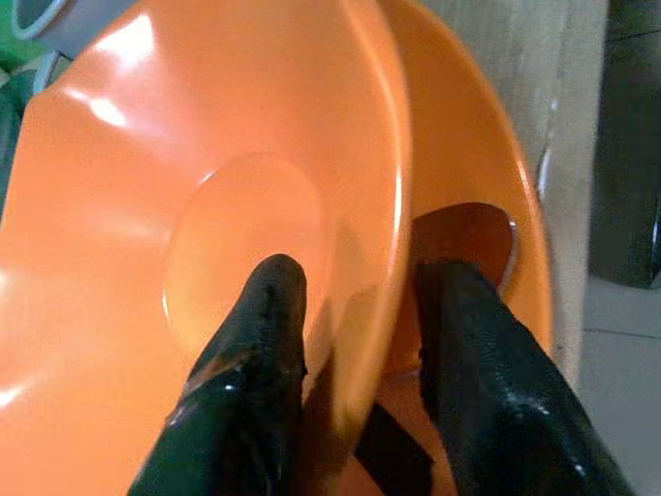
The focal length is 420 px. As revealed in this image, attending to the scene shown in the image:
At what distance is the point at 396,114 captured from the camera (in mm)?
81

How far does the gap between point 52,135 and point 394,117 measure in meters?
0.174

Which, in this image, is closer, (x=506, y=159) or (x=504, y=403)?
(x=504, y=403)

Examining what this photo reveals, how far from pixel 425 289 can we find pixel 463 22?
93mm

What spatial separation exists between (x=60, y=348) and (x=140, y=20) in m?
0.143

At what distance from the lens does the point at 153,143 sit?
0.579 feet

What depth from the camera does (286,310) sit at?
0.242ft

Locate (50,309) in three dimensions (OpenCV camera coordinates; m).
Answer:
(-0.126, 0.029, 0.185)

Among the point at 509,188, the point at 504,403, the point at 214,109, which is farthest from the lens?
the point at 214,109

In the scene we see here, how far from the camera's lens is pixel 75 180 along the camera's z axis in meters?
0.187

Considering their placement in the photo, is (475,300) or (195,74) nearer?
(475,300)

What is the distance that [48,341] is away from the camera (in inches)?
7.23

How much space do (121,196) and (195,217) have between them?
40 mm

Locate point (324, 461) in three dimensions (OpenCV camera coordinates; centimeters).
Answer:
(-0.1, 3.6, 6.9)

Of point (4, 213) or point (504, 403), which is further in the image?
point (4, 213)

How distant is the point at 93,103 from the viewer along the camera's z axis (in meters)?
0.183

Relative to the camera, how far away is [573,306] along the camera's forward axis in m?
0.101

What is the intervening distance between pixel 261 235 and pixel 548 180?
0.306 ft

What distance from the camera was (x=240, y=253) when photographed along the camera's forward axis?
156mm

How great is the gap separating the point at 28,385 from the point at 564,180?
218 mm

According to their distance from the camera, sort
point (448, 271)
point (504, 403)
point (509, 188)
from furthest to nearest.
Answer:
point (509, 188) > point (448, 271) > point (504, 403)

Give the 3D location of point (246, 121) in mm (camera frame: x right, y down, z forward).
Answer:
(-31, -44, 151)

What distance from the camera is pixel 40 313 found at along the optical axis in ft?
0.606
